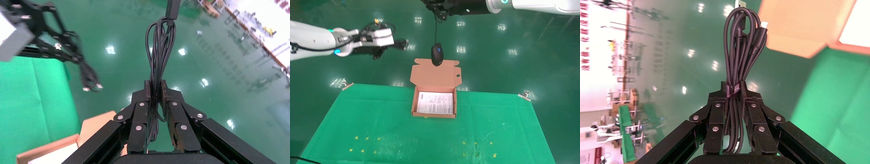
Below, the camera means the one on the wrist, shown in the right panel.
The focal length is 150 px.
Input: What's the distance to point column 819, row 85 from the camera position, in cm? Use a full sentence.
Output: The distance between the lens and point column 819, row 85 is 43.3 cm.
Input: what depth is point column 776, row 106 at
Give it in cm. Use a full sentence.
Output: The depth of point column 776, row 106 is 54.2 cm.
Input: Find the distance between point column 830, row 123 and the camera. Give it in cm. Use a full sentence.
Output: Point column 830, row 123 sits 41.9 cm from the camera.
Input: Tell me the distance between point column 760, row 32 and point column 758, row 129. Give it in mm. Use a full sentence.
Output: From point column 760, row 32 to point column 758, row 129 it is 98 mm.
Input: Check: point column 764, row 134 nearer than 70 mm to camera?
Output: no
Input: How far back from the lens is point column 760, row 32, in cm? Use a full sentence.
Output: Point column 760, row 32 has a depth from the camera of 14.8 cm.
